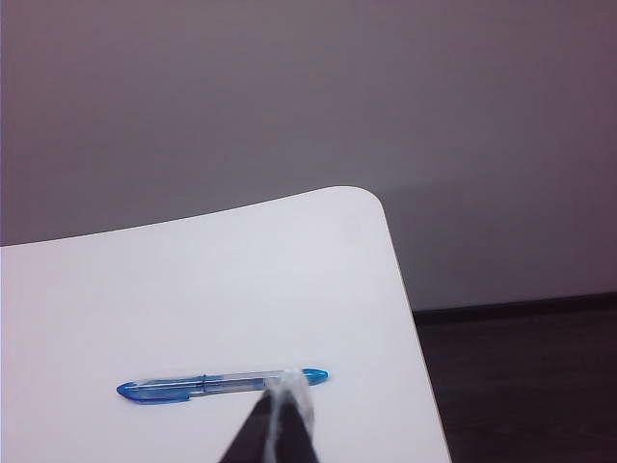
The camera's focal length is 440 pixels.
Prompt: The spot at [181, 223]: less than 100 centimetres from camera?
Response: Yes

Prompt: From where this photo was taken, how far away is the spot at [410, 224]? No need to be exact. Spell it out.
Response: Ninety-five centimetres

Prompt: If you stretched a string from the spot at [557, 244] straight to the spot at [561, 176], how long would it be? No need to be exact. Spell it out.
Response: Twenty centimetres

